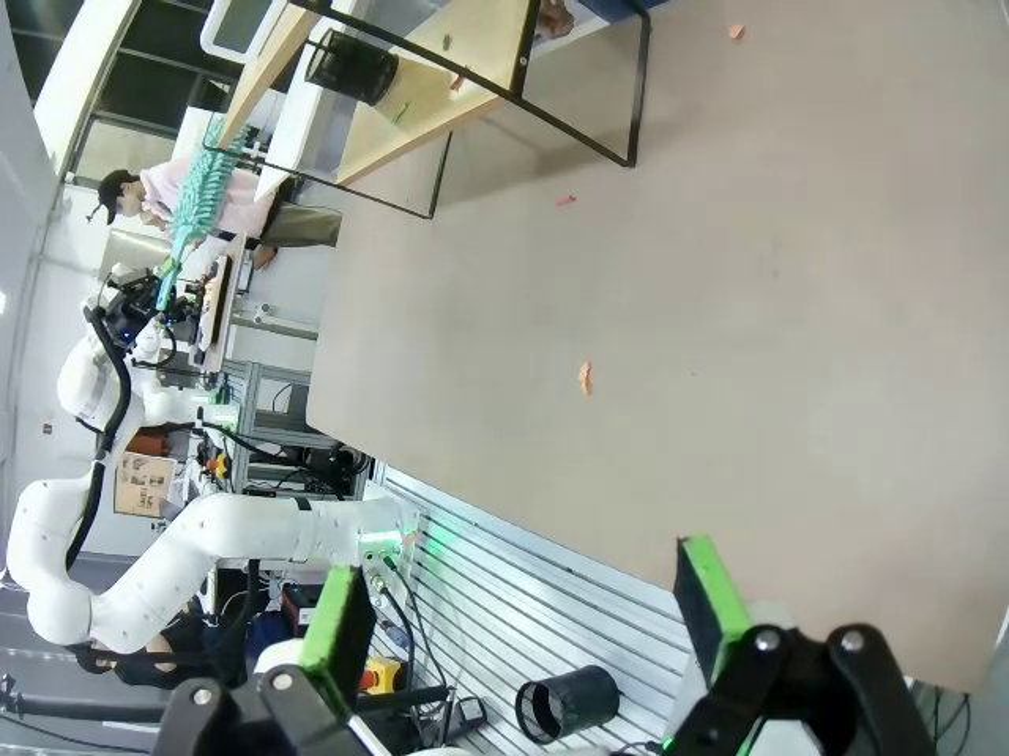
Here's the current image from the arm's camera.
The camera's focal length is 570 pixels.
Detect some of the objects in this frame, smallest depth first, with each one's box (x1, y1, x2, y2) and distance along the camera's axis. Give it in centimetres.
1. black cylindrical container: [516, 666, 620, 743], 61.6 cm
2. black cylindrical container: [306, 30, 399, 106], 63.6 cm
3. yellow device: [366, 657, 405, 695], 94.8 cm
4. cardboard box: [114, 452, 177, 518], 276.1 cm

